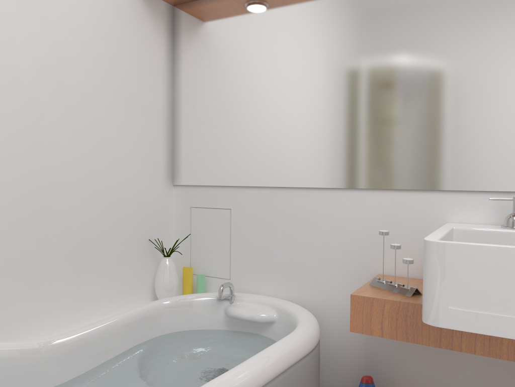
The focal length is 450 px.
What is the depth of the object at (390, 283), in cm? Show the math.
Opposite edges: (388, 231), (388, 290)
Actual size ≈ 20.0 cm
Size in the image = 290 − 231 = 59 px
Distance = focal length × actual size ÷ size in the image = 450 × 20.0 ÷ 59 = 152.5 cm
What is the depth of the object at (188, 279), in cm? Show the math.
Opposite edges: (187, 267), (187, 294)
Actual size ≈ 13.3 cm
Size in the image = 294 − 267 = 27 px
Distance = focal length × actual size ÷ size in the image = 450 × 13.3 ÷ 27 = 221.7 cm
